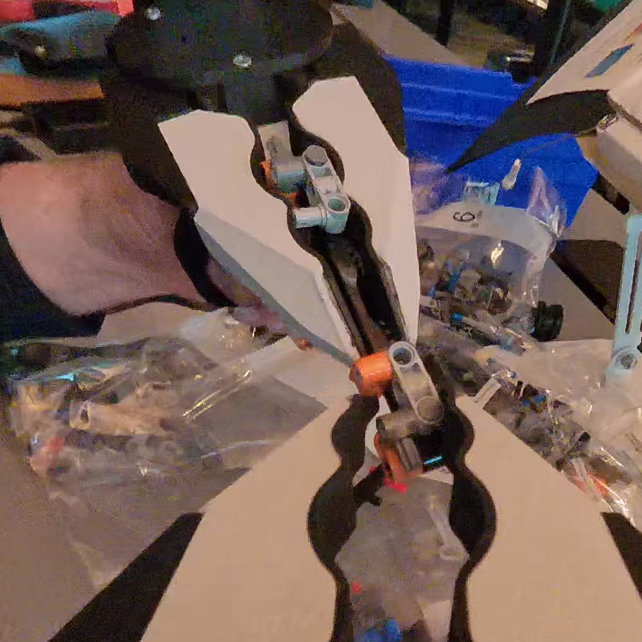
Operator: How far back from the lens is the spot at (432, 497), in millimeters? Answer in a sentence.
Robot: The spot at (432, 497) lies at roughly 315 mm from the camera.
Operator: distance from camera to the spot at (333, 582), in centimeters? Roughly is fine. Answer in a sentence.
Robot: In camera coordinates, the spot at (333, 582) has a depth of 7 cm.
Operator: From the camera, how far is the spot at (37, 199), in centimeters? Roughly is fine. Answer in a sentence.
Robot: The range from the camera to the spot at (37, 199) is 31 cm.
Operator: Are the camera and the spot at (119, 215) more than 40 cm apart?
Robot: No
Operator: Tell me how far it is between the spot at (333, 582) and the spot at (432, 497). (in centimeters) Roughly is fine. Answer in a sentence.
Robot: In the real scene, the spot at (333, 582) and the spot at (432, 497) are separated by 26 cm, point to point.
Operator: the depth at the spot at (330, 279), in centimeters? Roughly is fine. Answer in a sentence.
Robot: Seen from the camera, the spot at (330, 279) lies at a depth of 15 cm.
